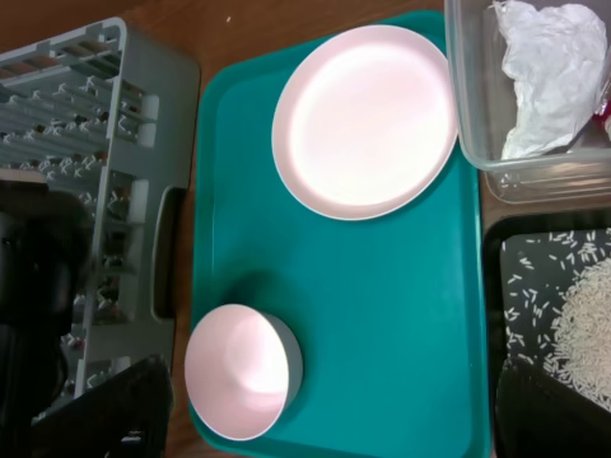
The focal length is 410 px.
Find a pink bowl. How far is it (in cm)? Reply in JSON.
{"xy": [243, 355], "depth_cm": 42.0}
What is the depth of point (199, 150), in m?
0.476
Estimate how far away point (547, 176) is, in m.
0.305
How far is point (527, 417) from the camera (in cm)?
8.0
